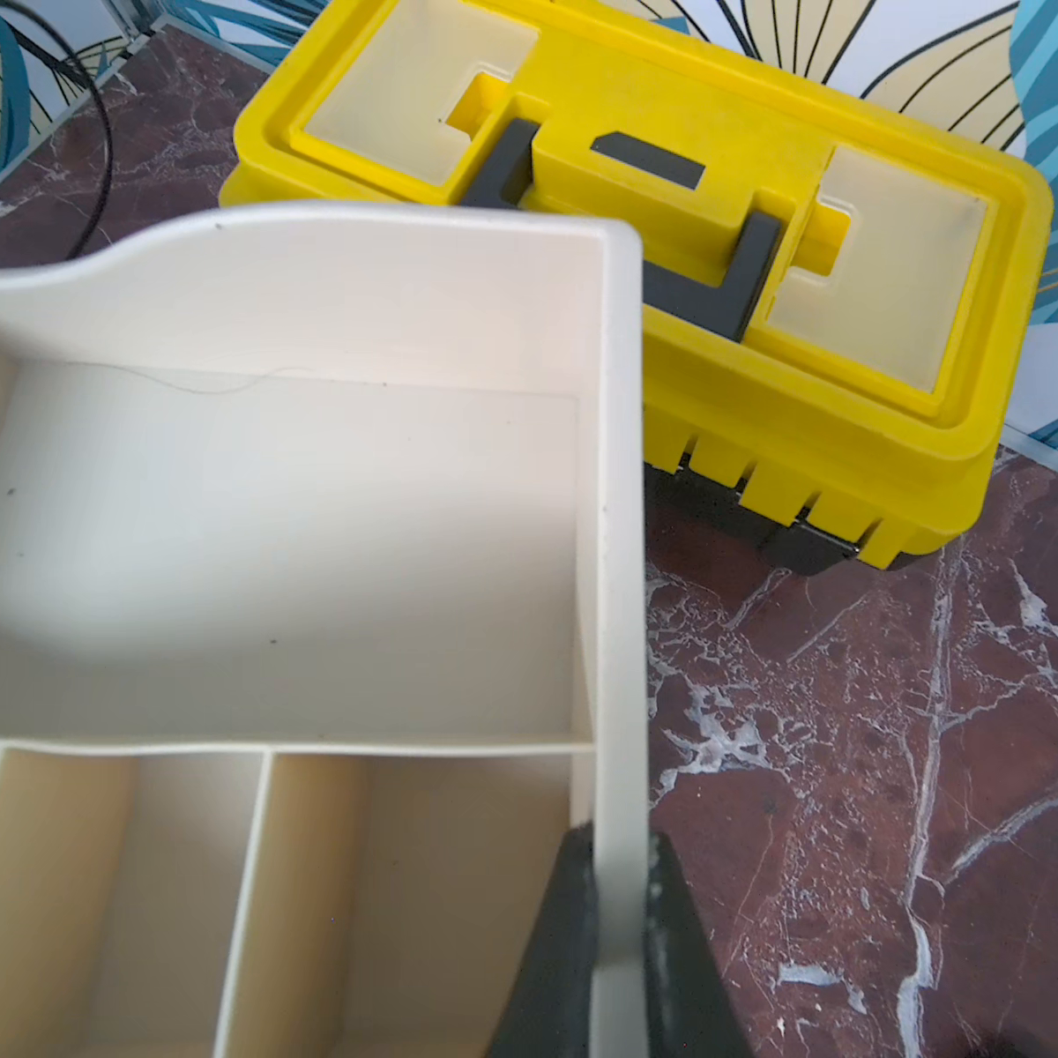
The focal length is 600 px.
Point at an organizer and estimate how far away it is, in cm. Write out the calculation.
Pixel: (847, 236)
Edge pixels: (247, 105), (1008, 393)
Apparent size = sqrt((1008 - 247)^2 + (393 - 105)^2) = 814 px
Physical size: about 33.3 cm
Distance = focal length * physical size / apparent size = 600 * 33.3 / 814 = 24.5 cm
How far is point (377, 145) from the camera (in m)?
0.26
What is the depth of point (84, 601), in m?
0.14
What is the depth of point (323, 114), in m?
0.26
